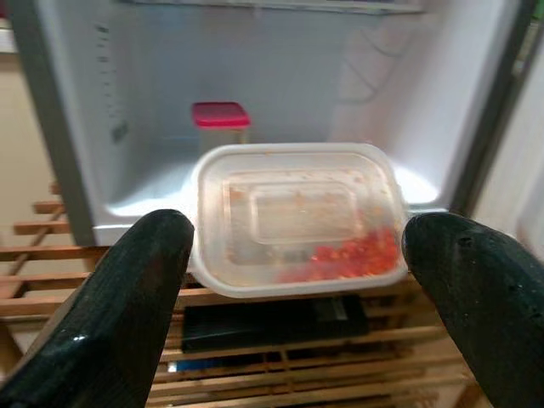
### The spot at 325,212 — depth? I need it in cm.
30.2 cm

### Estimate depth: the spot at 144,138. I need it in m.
0.454 m

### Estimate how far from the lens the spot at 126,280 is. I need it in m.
0.063 m

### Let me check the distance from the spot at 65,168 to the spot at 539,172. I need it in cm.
39.2 cm

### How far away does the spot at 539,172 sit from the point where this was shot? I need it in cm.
26.4 cm

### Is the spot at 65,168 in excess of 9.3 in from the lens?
yep

